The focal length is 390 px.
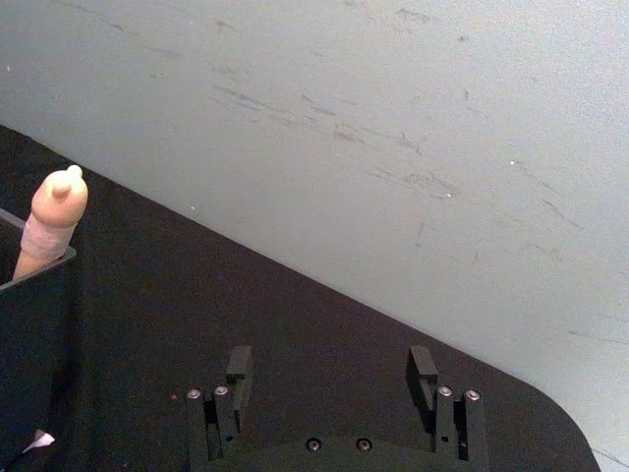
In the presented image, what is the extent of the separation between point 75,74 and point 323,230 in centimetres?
35.0

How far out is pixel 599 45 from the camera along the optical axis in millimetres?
309

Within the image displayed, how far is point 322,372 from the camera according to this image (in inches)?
13.04

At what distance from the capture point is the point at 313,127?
39.9 cm

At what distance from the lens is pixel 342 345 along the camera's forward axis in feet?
1.199

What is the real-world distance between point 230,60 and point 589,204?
374mm

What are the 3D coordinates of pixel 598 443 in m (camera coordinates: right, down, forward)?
(0.321, 0.234, 0.432)

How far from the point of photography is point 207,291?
36.8 centimetres

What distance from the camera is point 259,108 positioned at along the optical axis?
0.408 meters

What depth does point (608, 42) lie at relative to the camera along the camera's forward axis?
307 mm

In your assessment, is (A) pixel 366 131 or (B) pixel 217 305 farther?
(A) pixel 366 131

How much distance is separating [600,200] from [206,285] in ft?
1.225

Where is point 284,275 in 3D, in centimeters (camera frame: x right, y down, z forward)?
(-3.1, 4.4, 43.0)

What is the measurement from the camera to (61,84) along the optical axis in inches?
18.39

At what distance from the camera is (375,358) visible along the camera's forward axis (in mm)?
366

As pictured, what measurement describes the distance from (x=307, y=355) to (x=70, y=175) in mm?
251

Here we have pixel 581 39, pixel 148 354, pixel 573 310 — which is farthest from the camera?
pixel 573 310

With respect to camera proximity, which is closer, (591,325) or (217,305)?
(217,305)

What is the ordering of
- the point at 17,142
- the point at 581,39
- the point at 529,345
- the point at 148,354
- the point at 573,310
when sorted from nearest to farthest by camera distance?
the point at 148,354 < the point at 581,39 < the point at 573,310 < the point at 529,345 < the point at 17,142

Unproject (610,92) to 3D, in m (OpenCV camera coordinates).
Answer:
(0.247, -0.119, 0.318)

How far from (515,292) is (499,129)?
0.551 feet

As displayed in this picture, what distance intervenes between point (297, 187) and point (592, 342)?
34.8cm

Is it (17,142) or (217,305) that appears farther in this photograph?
(17,142)
